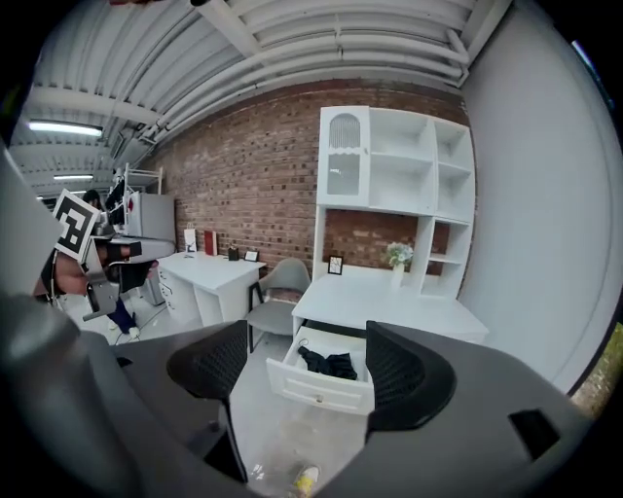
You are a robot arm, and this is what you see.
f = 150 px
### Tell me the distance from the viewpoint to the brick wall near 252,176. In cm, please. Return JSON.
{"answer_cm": 126.5}

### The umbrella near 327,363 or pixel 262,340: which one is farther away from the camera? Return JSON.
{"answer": "pixel 262,340"}

